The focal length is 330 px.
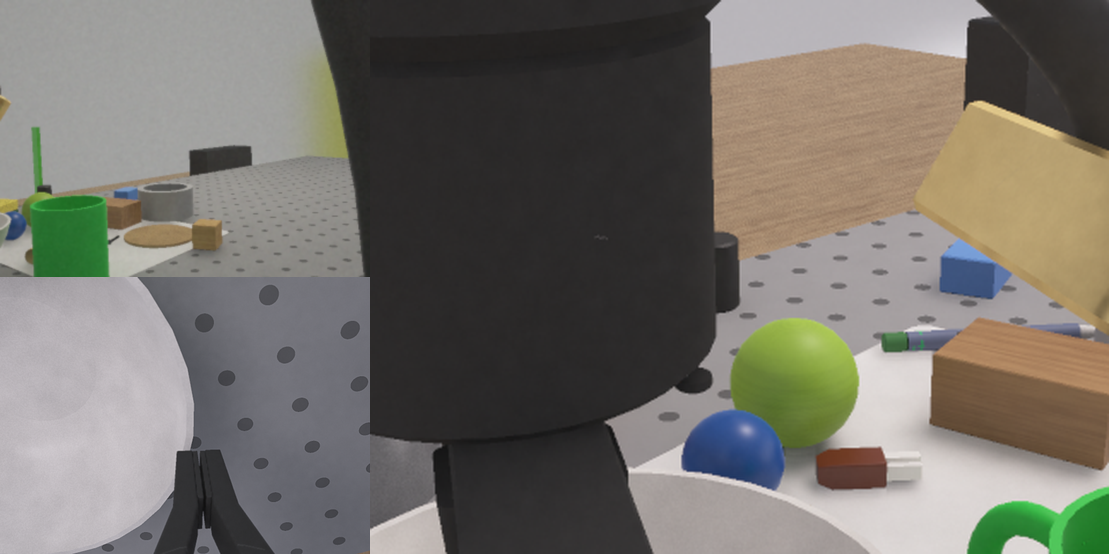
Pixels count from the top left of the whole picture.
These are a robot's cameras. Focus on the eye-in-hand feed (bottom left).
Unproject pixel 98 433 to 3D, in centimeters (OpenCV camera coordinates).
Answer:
(-5.2, 1.1, 19.9)

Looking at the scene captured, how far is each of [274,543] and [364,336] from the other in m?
0.180

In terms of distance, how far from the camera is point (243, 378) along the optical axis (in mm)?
197

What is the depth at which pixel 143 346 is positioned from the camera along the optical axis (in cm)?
15.6

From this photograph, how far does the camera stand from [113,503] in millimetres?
184

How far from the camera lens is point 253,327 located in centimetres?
18.1

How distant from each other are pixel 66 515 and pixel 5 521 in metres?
0.035

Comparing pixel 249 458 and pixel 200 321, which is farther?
pixel 249 458

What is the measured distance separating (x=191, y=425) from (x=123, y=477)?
6.9cm

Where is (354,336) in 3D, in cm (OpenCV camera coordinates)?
(9.4, -4.4, 18.4)

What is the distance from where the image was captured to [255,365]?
0.632ft

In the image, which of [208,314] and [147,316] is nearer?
[147,316]

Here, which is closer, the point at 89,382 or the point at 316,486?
the point at 89,382

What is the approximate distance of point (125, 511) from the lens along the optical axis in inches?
6.91

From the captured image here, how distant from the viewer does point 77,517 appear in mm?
189

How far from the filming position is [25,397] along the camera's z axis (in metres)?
0.194

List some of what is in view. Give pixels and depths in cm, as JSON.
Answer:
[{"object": "bowl", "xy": [54, 412], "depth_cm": 19.9}]

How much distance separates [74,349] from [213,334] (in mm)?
76
